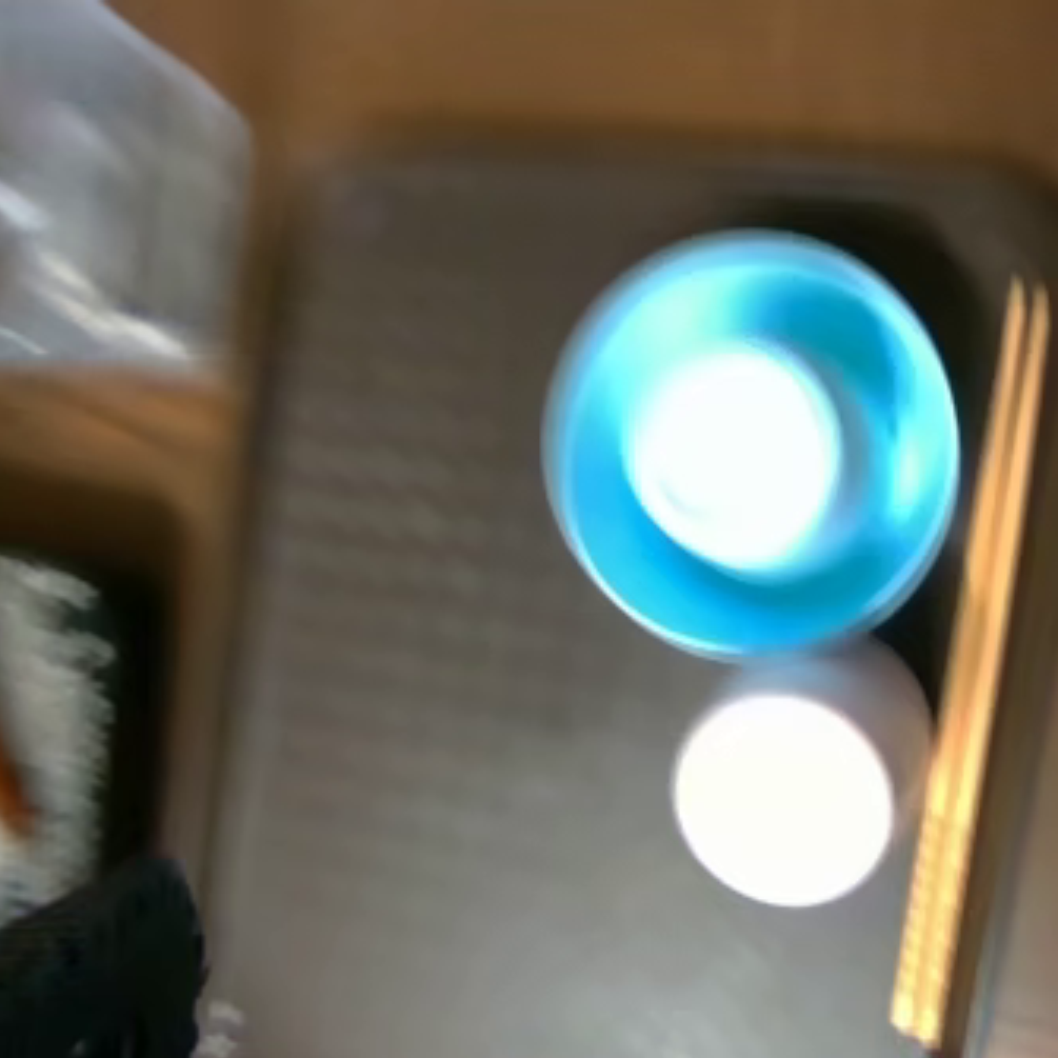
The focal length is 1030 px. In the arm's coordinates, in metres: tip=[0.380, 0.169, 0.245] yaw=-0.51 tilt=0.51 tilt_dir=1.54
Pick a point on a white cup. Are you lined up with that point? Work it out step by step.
White cup: pixel (806, 743)
Where the gripper would land: (850, 715)
Error right in the picture ≈ -0.010 m
Error up in the picture ≈ -0.006 m
Picture right, in the arm's axes = (cos(yaw), sin(yaw)) = (cos(-0.51), sin(-0.51)) = (0.873, -0.488)
Picture up, in the arm's axes = (-sin(yaw), cos(yaw)) = (0.488, 0.873)
Move = error right * picture right + error up * picture up = -0.010 * (0.873, -0.488) + (-0.006) * (0.488, 0.873) = (-0.012, 0.000) m
Goal = tip + move = (0.380, 0.169) + (-0.012, 0.000) = (0.368, 0.169) m
Length of the move = sqrt((-0.012)^2 + 0.000^2) = 0.012 m
Lined up (within 0.02 m)? 0.012 < 0.02, so yes
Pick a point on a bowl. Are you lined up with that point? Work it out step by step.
Bowl: pixel (750, 415)
Where the gripper would land: (850, 715)
Error right in the picture ≈ -0.024 m
Error up in the picture ≈ 0.075 m
Picture right, in the arm's axes = (cos(yaw), sin(yaw)) = (cos(-0.51), sin(-0.51)) = (0.873, -0.488)
Picture up, in the arm's axes = (-sin(yaw), cos(yaw)) = (0.488, 0.873)
Move = error right * picture right + error up * picture up = -0.024 * (0.873, -0.488) + 0.075 * (0.488, 0.873) = (0.016, 0.077) m
Goal = tip + move = (0.380, 0.169) + (0.016, 0.077) = (0.396, 0.246) m
Length of the move = sqrt(0.016^2 + 0.077^2) = 0.079 m
Lined up (within 0.02 m)? 0.079 >= 0.02, so no
